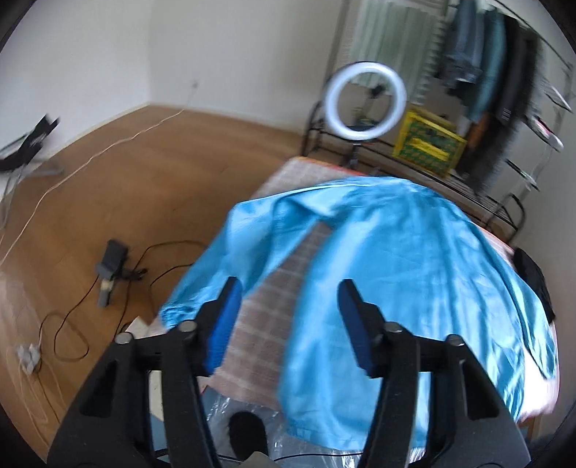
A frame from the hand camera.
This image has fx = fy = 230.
Let me know the depth of the point at column 343, row 153. 1.40m
Which lies at the greater depth: the point at column 430, row 317 or the point at column 283, row 119? The point at column 283, row 119
Is the point at column 236, row 131 further away from the camera than the point at column 339, row 82? True or false? True
What's the depth of the point at column 238, row 137 in this frame? 1.42m
